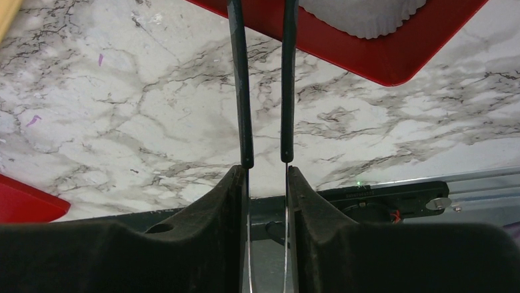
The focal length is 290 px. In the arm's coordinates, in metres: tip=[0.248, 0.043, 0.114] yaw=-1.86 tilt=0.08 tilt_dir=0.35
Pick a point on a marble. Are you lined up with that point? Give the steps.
Marble: pixel (117, 116)
Spot straight below the gripper: (277, 61)
Error right in the picture ~ -0.152 m
Error up in the picture ~ -0.062 m
Picture right, in the arm's axes = (cos(yaw), sin(yaw)) = (cos(-1.86), sin(-1.86)) = (-0.285, -0.958)
Picture up, in the arm's axes = (-sin(yaw), cos(yaw)) = (0.958, -0.285)
Move = error right * picture right + error up * picture up = -0.152 * (-0.285, -0.958) + (-0.062) * (0.958, -0.285) = (-0.016, 0.163) m
Goal = tip + move = (0.248, 0.043) + (-0.016, 0.163) = (0.232, 0.206) m
Distance to move = sqrt((-0.016)**2 + 0.163**2) = 0.164 m
Lined up (within 0.02 m)? 0.164 >= 0.02, so no
